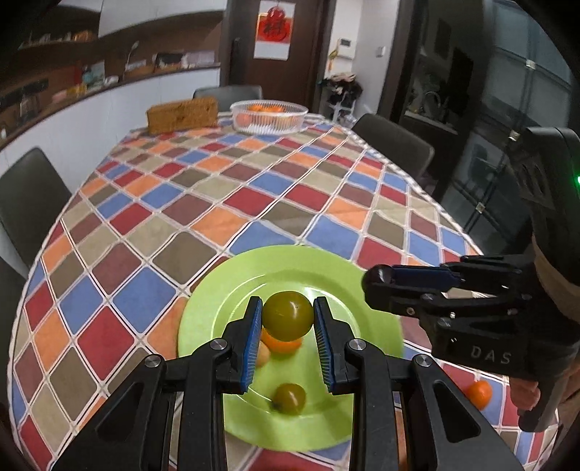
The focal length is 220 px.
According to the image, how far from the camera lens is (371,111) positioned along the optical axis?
5.224ft

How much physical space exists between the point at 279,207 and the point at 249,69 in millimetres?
2080

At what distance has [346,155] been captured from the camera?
22.91 inches

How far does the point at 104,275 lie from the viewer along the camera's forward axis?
225 mm

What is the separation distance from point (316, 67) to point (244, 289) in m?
2.333

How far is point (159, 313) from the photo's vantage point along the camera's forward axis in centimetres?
20.8

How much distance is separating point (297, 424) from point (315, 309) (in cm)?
11.3

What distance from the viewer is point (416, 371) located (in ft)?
0.200

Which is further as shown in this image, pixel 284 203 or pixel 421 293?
pixel 284 203

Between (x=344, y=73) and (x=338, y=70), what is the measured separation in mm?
101

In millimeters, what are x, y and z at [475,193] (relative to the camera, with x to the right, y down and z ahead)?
(1132, -320, 960)

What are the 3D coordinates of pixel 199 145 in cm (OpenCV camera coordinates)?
(-24.1, -27.8, 53.7)

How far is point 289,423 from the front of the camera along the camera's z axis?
139 mm

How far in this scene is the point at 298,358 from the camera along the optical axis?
7.58 inches

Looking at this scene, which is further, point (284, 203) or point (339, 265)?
point (284, 203)

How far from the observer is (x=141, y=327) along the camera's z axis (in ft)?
0.628

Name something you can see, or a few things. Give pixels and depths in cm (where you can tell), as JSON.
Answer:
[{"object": "green round fruit", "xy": [288, 315], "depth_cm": 11.0}, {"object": "loose orange", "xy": [479, 392]}, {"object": "green plate", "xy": [326, 268], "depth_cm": 26.0}, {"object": "small green fruit", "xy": [289, 397], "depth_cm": 14.5}]

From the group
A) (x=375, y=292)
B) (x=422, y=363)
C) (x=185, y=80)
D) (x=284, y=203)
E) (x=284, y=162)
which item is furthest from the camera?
(x=185, y=80)
